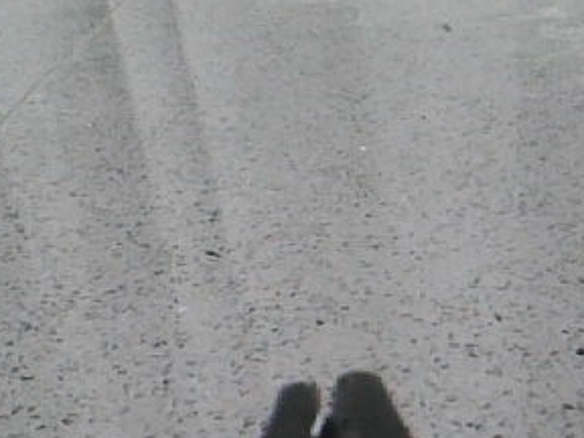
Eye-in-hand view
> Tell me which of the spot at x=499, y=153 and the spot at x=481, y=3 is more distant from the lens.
It's the spot at x=481, y=3.
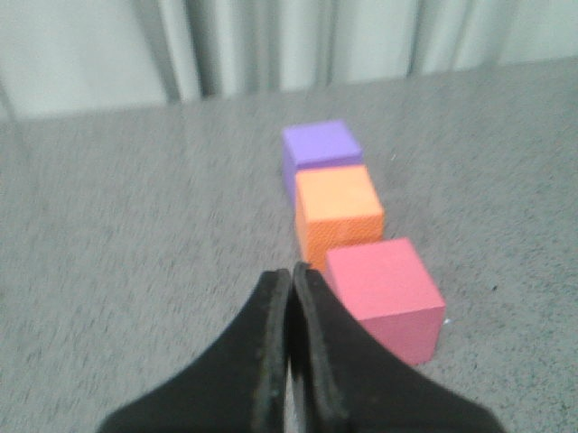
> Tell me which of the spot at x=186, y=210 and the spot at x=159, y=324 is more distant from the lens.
It's the spot at x=186, y=210.
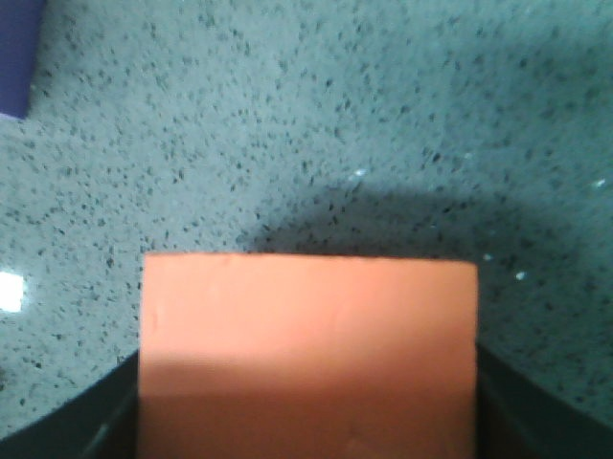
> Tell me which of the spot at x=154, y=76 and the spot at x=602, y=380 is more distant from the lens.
It's the spot at x=154, y=76.
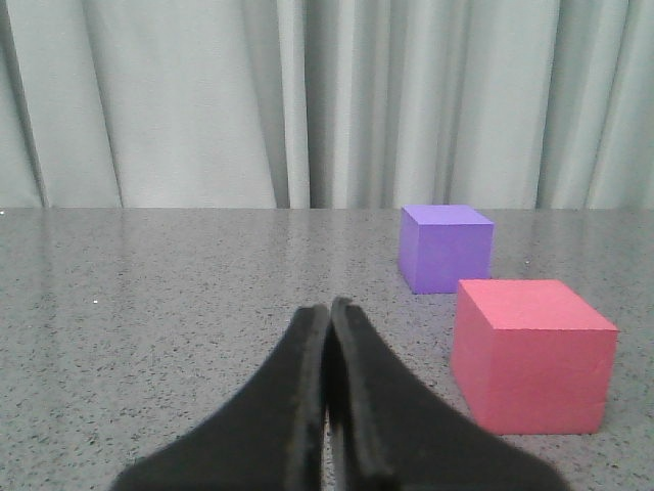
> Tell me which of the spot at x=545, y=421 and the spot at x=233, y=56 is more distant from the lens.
It's the spot at x=233, y=56.
